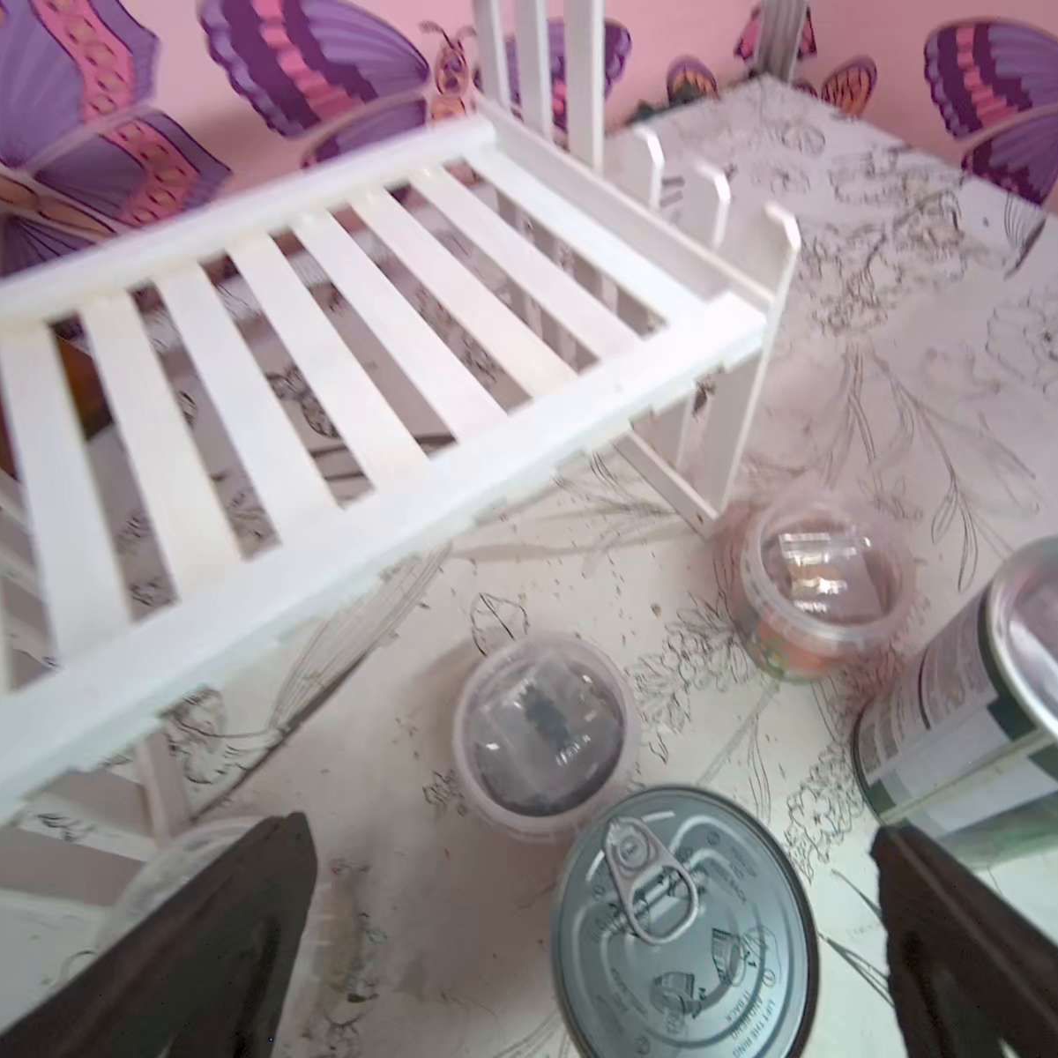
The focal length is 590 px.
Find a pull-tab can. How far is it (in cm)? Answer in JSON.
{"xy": [681, 926], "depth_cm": 16.5}
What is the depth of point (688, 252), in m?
0.230
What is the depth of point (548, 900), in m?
0.241
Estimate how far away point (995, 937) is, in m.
0.069
